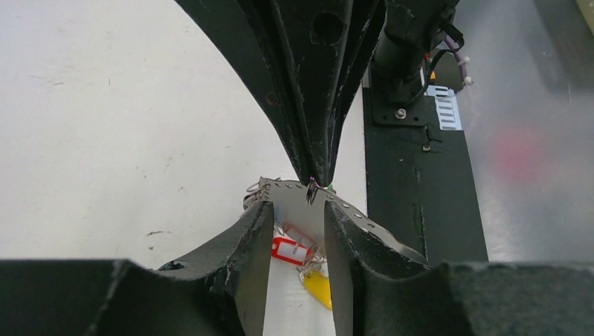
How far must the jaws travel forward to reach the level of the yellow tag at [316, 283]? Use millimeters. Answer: 29 mm more.
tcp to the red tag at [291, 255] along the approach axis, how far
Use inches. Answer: About 2.2 in, forward only.
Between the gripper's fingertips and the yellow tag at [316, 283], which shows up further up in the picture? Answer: The gripper's fingertips are further up in the picture.
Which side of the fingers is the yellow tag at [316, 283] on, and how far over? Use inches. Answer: It's 0.7 in right.
